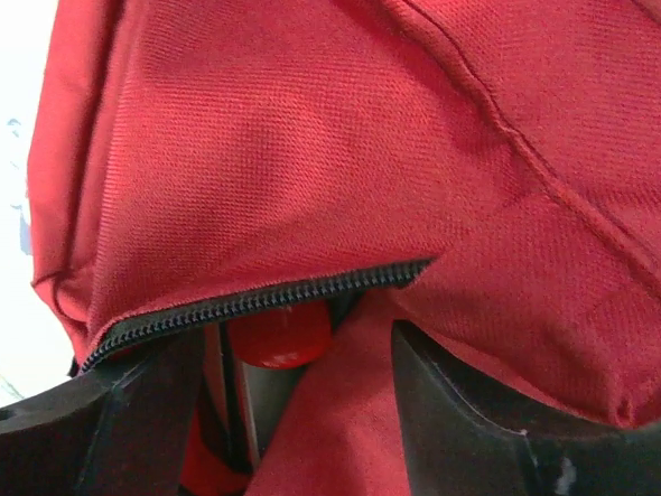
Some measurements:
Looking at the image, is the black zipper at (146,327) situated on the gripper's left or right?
Left, judging by the image.
